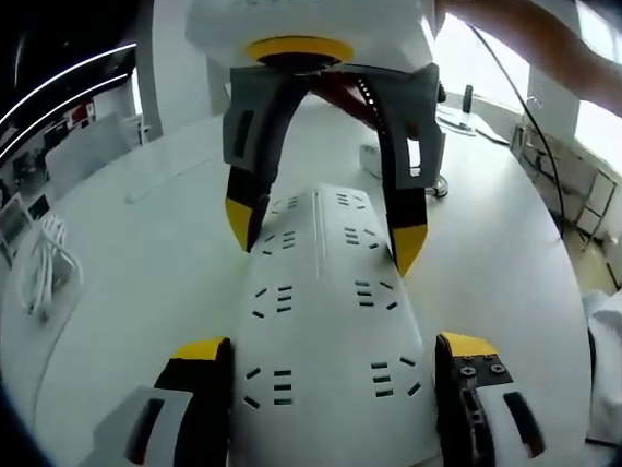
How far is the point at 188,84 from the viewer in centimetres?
192.0

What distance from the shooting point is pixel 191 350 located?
0.084 m

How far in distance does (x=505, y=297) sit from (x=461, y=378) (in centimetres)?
11.5

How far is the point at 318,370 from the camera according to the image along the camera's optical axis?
78 mm

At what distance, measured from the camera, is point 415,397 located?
6.6cm

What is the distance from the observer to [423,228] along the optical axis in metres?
0.118

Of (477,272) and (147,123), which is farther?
(147,123)

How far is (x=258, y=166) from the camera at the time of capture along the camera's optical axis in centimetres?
12.2

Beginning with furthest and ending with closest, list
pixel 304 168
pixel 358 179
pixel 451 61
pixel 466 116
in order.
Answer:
pixel 451 61, pixel 466 116, pixel 304 168, pixel 358 179

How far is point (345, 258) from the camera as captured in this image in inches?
5.18

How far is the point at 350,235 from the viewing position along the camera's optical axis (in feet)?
0.487

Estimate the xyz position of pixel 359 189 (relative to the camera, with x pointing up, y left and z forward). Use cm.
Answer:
(5.1, -5.5, 25.8)

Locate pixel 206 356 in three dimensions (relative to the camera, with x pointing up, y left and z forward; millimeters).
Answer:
(-53, 46, 83)

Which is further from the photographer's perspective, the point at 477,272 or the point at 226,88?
the point at 226,88

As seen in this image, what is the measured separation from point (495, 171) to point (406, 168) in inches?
14.38

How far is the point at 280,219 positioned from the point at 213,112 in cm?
290.1

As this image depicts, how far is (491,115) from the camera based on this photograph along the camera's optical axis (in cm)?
138.1

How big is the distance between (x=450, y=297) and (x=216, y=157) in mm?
418

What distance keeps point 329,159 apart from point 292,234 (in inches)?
8.62

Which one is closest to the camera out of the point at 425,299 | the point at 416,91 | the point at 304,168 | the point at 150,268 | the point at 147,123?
the point at 416,91

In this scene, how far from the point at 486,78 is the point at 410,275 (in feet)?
7.913

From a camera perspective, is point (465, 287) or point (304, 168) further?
point (304, 168)

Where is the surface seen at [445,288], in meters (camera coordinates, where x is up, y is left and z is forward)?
(-0.040, -0.096, 0.142)
